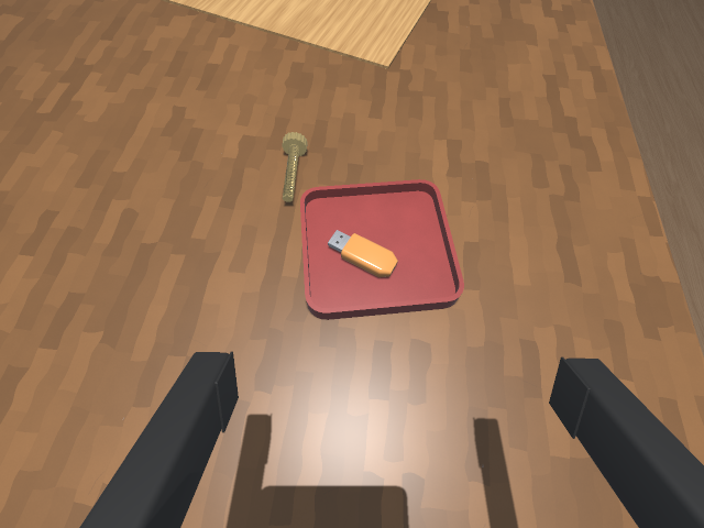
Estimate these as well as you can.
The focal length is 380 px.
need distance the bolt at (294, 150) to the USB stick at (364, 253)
10.4 cm
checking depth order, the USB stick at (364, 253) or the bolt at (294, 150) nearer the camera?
Should be the USB stick.
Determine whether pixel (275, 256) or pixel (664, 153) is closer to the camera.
Pixel (275, 256) is nearer the lens.
